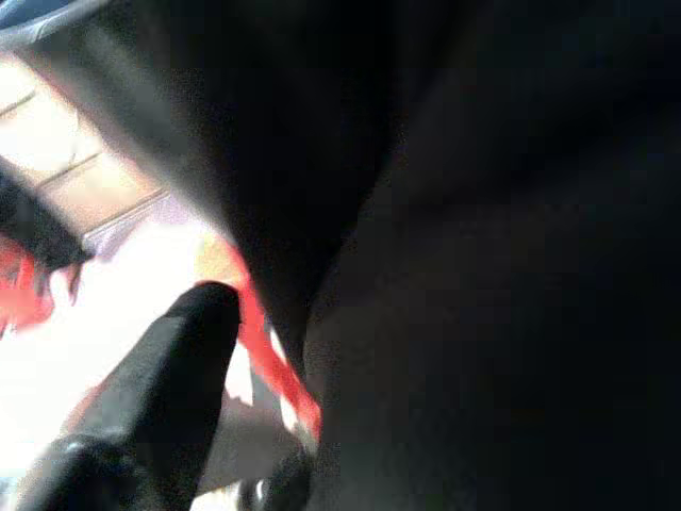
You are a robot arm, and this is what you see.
Operator: Camera-to-surface at x=652, y=314 range? Measure in m.
Robot: 0.07 metres.
Operator: Estimate the camera's range to the surface at x=173, y=338. Measure in m.
Robot: 0.07 metres.
Operator: 0.04 metres — is the surface at x=614, y=323 closer than that to the camera?
Robot: No.
Operator: Please report the distance between the lens and the surface at x=617, y=312. Measure in m.
Robot: 0.07 metres.
Operator: Tell me the distance between the surface at x=173, y=338 and the surface at x=652, y=314. Measure in m.
Robot: 0.08 metres.
Operator: Measure how far the surface at x=675, y=279 and the surface at x=614, y=323 are from each other. Measure in m.
Robot: 0.01 metres.
